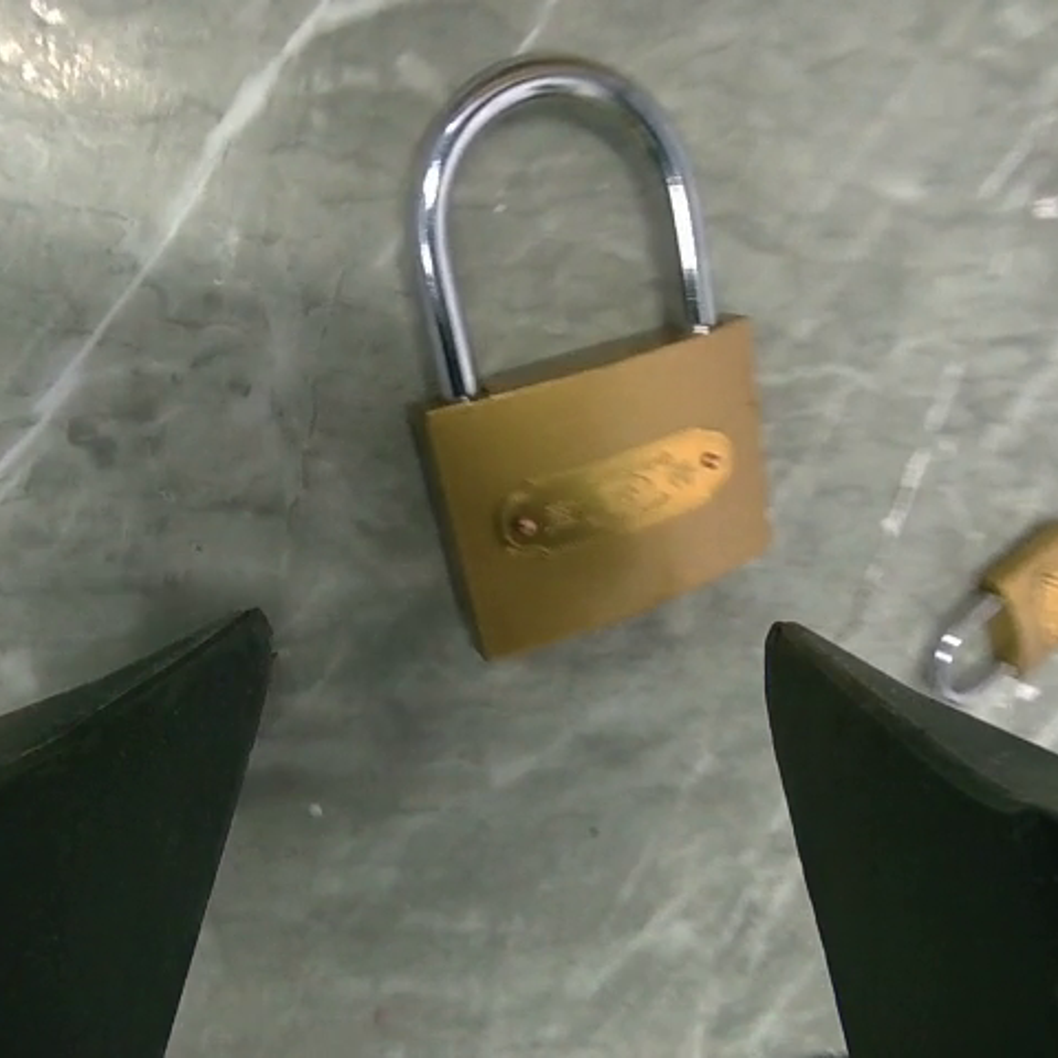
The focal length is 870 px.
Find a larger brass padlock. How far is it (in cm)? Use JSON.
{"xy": [598, 479], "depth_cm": 15.8}
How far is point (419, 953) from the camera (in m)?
0.195
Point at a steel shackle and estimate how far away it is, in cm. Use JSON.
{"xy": [499, 89], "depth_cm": 14.5}
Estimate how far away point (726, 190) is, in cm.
17.0
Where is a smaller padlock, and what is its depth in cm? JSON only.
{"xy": [1039, 594], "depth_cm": 23.4}
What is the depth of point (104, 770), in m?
0.097
